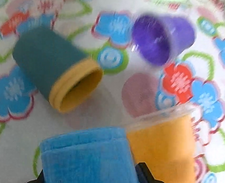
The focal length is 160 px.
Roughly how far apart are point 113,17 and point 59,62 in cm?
15.3

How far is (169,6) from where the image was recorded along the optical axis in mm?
286

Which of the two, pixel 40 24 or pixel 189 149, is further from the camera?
pixel 40 24

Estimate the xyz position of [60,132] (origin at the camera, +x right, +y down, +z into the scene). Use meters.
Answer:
(-0.061, 0.047, 0.180)

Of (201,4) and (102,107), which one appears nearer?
(102,107)

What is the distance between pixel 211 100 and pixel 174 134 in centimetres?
13.3

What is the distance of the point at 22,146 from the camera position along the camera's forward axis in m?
0.170

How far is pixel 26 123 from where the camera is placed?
7.14 inches

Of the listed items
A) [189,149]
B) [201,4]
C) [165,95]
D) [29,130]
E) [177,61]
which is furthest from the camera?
[201,4]

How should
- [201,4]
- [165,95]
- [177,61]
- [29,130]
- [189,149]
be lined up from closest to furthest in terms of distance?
1. [189,149]
2. [29,130]
3. [165,95]
4. [177,61]
5. [201,4]

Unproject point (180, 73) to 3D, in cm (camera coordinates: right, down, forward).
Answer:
(9.8, -2.8, 22.3)

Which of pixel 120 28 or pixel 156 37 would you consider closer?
pixel 156 37

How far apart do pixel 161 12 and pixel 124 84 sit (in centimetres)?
17.6

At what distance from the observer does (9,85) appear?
201 mm

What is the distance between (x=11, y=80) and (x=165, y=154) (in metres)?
0.218

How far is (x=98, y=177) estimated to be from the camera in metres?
0.065

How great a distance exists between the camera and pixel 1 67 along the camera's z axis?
0.211 metres

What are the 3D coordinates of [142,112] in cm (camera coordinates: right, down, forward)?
(3.7, 2.5, 19.6)

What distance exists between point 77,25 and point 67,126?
0.162 metres

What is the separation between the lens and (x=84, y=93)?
0.642 feet

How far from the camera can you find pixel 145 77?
21.5 cm

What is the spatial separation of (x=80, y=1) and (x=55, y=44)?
6.50 inches

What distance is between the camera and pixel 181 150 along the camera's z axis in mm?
123
